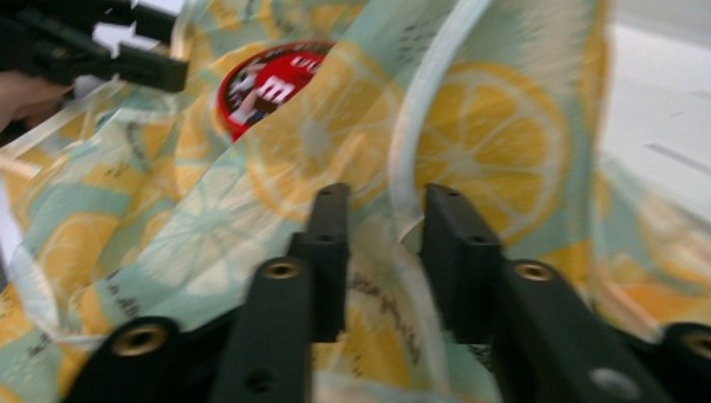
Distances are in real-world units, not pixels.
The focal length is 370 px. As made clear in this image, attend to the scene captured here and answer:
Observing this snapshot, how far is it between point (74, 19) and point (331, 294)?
0.923 feet

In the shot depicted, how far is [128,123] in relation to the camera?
0.752 feet

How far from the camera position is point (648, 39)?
258 mm

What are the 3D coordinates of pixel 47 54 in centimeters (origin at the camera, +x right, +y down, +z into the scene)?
(-16.7, -8.1, 19.7)

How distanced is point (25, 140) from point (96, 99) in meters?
0.049

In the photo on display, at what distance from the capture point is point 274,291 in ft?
0.217

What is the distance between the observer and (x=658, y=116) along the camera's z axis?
0.696 ft

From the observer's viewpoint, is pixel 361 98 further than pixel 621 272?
No

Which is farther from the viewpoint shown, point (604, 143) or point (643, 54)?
point (643, 54)

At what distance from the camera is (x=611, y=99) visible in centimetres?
22.5

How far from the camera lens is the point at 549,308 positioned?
0.205 ft

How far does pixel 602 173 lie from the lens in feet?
0.618

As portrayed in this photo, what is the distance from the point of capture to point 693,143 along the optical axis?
19.7 centimetres

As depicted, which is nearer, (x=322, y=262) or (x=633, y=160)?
(x=322, y=262)

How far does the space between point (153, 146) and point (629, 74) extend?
31.1 centimetres

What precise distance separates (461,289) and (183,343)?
0.055 metres

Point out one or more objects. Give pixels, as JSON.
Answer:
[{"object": "hem", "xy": [406, 178]}, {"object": "red lid", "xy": [272, 86]}]

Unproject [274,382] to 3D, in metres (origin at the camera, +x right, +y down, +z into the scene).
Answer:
(-0.011, 0.024, 0.049)
